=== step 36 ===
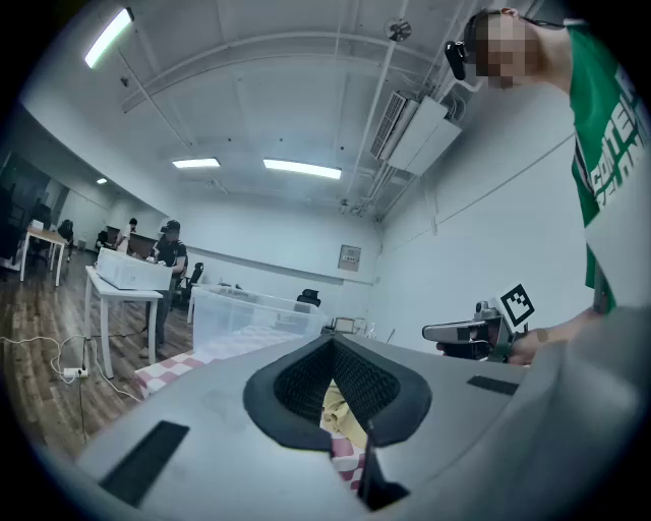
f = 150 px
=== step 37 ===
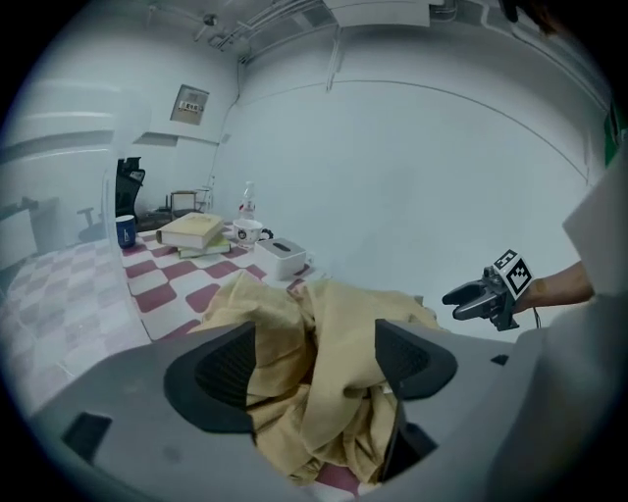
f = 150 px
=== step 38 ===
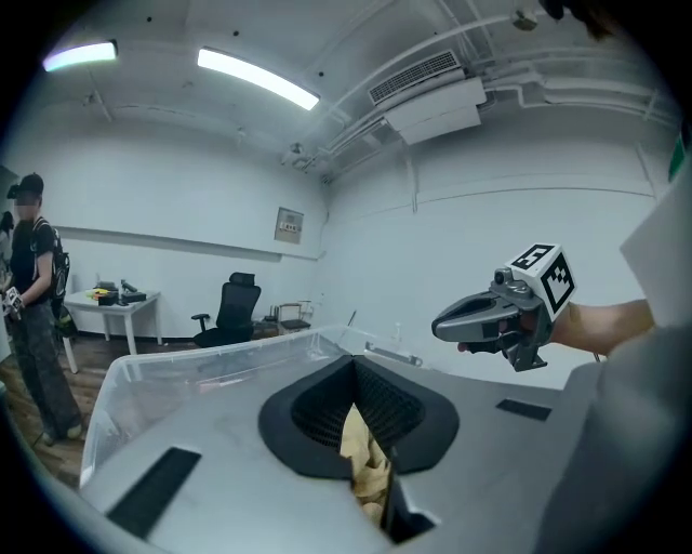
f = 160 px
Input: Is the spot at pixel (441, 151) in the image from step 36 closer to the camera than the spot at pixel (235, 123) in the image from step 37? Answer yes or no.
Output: yes
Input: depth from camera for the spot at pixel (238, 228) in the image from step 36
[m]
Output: 3.34
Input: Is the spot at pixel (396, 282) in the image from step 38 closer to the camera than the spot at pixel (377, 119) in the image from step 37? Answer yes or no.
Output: no
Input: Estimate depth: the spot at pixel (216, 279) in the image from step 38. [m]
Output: 2.01
